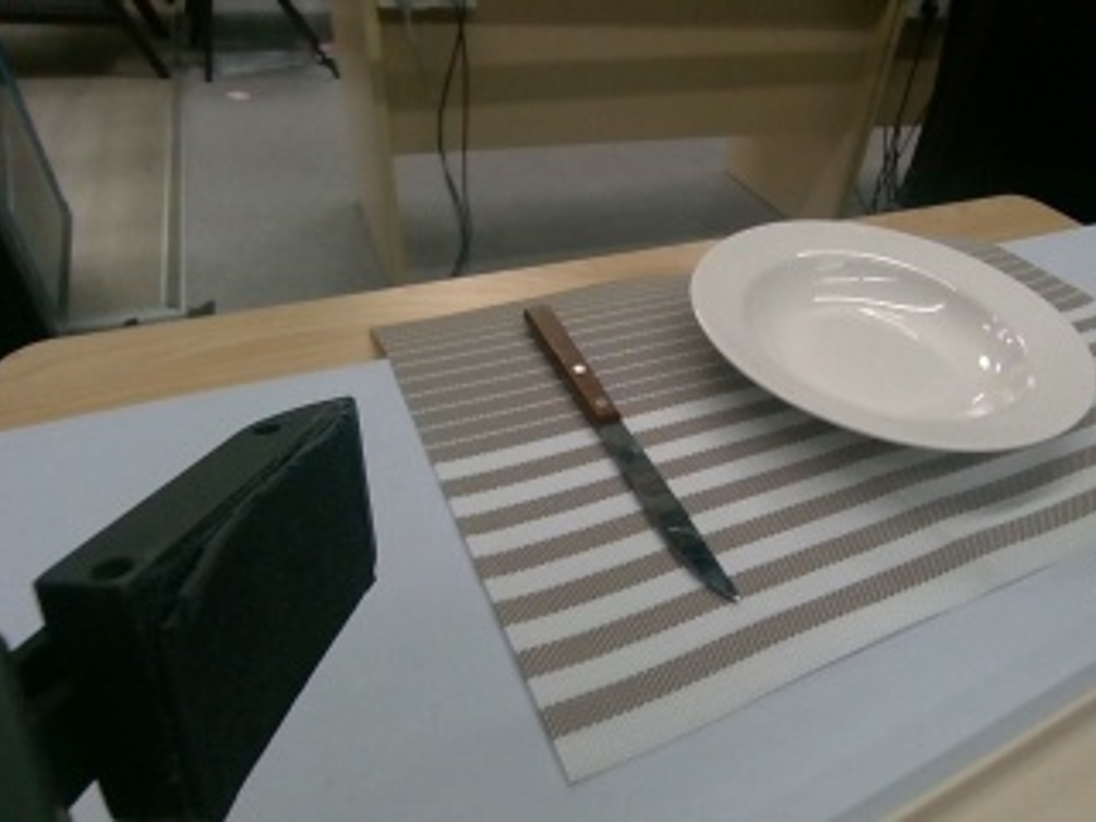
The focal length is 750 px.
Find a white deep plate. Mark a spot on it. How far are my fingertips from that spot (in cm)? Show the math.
Where the fingertips would meet: pixel (724, 424), depth ≈ 11.2 cm
White deep plate: pixel (892, 327), depth ≈ 44.2 cm
Forward = object depth − fingertip depth = 44.2 − 11.2 = 33.0 cm
Right of the fingertips ≈ 12.9 cm
Down from the fingertips ≈ -5.2 cm
Straight-line distance = √(forward² + right² + down²) = √(33.0² + 12.9² + (-5.2)²) = 35.8 cm
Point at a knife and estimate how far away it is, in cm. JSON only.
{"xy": [625, 450], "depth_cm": 34.0}
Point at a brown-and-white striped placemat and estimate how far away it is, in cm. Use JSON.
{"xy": [755, 566], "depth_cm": 30.0}
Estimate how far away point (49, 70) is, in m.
2.459
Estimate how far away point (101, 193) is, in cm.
184.3
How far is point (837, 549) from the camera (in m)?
0.312
